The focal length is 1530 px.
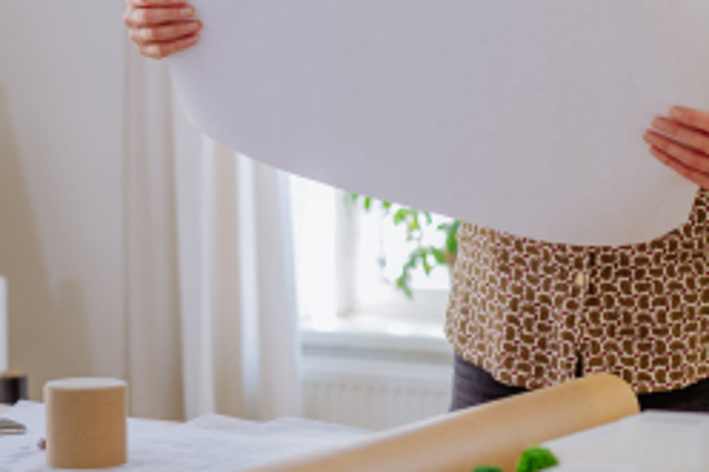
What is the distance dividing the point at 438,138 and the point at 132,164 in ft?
6.12

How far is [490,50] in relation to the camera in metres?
1.45

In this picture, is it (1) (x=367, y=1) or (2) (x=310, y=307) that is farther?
(2) (x=310, y=307)

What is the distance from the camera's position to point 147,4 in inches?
59.2

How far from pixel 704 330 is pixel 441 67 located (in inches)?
21.0

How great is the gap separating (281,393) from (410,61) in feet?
5.74

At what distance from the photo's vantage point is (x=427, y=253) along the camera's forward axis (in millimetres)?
3135

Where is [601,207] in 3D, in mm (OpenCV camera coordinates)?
(241, -28, 1482)

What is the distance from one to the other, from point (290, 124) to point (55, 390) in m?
0.35

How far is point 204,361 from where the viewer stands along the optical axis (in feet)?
10.5

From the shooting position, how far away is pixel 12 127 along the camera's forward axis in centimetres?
362

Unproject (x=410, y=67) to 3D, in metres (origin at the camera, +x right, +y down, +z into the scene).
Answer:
(0.05, -0.16, 1.47)

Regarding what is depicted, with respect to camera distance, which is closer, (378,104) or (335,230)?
(378,104)

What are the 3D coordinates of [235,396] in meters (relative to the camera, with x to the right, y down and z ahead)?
(-0.24, 0.33, 3.21)

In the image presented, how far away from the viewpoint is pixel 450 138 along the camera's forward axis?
58.3 inches

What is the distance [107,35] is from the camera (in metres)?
3.47

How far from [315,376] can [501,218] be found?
179cm

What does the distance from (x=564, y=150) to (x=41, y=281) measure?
2373mm

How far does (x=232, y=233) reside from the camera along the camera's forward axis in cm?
317

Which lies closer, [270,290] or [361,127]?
[361,127]

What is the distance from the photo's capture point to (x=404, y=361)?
322 cm
